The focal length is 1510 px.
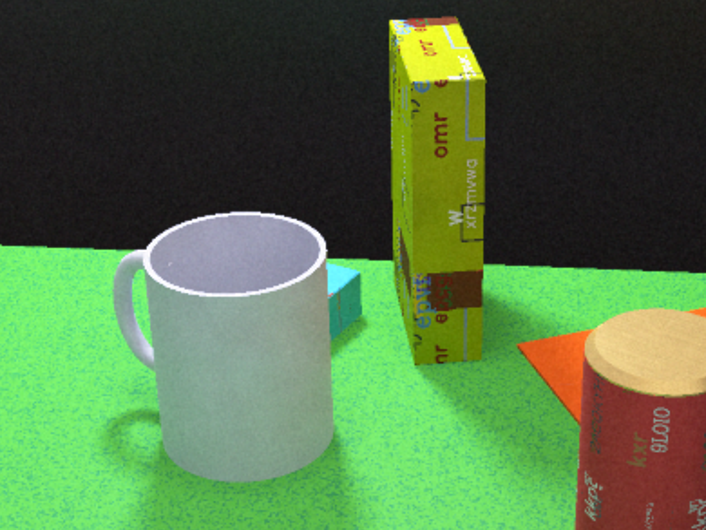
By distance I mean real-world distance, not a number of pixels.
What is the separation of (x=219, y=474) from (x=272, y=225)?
0.13 m

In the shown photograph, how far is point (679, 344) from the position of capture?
61.9 centimetres

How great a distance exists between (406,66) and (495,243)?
465 millimetres

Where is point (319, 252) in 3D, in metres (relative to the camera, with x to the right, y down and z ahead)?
(-0.017, -0.006, 0.751)

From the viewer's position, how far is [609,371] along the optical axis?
60.6 cm

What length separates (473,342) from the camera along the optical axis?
0.84 m

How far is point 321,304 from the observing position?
0.74 m

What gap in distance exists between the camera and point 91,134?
1239 mm

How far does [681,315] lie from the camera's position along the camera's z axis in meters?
0.64

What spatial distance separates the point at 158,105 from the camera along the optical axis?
3.996 ft

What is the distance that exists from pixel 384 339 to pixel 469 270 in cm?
8.0

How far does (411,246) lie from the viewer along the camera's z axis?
0.81 metres

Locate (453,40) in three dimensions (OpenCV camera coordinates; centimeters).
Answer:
(5.5, -12.2, 81.8)
